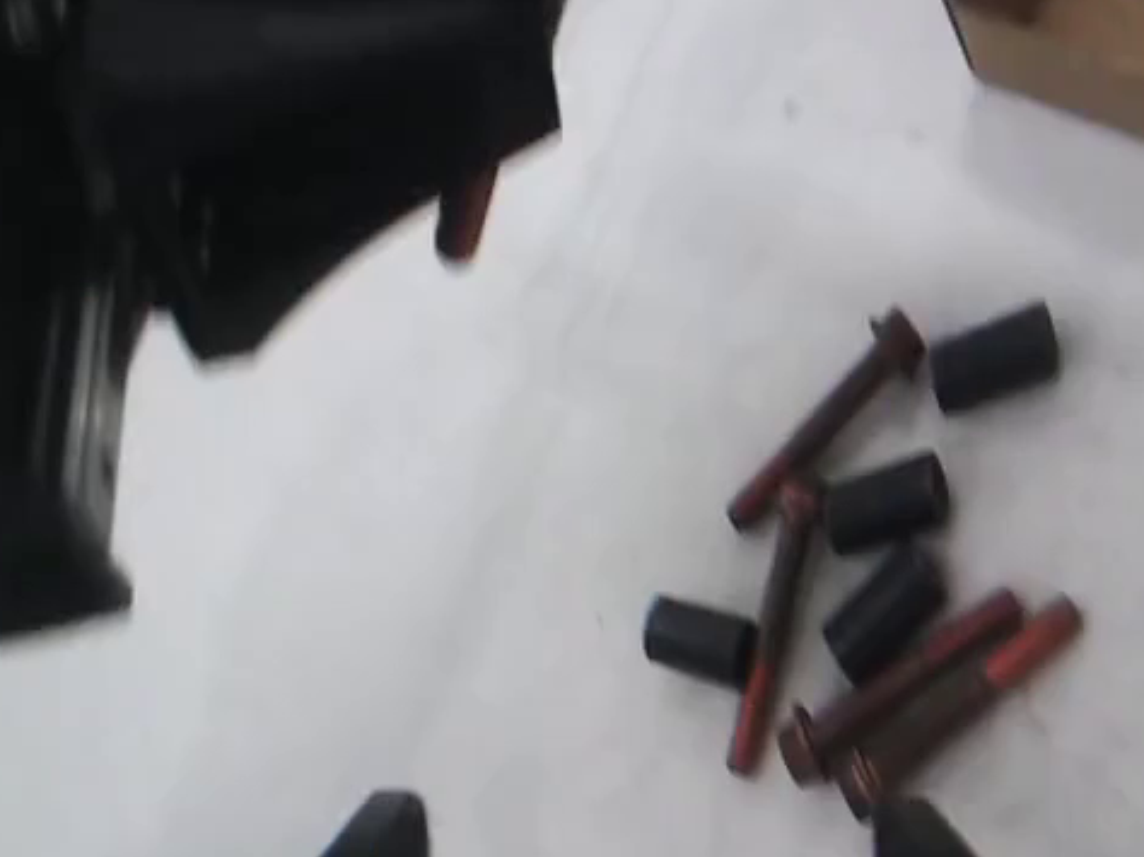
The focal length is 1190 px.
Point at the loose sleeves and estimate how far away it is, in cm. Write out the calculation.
Location: (886, 503)
Endpoints: (822, 526), (946, 485)
Span in the image = √((946 - 822)² + (526 - 485)²) = 131 px
Real span ≈ 3.6 cm
Distance = focal length × real span / span in the image = 1190 × 3.6 / 131 = 32.7 cm
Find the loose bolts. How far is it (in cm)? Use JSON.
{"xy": [816, 428], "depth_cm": 34.2}
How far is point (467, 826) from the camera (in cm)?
37.2
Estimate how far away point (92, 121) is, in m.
0.187
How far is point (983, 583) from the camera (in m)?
0.312
